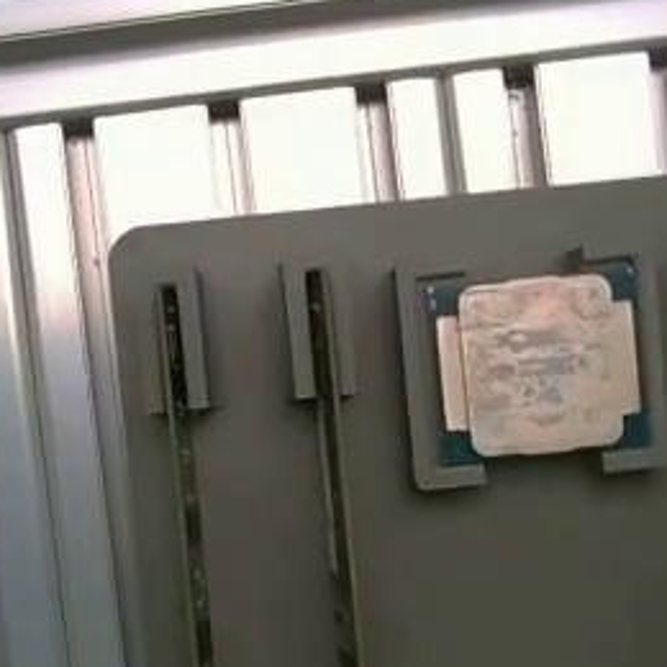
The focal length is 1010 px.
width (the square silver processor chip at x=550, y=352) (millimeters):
44
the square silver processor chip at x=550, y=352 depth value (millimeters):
250
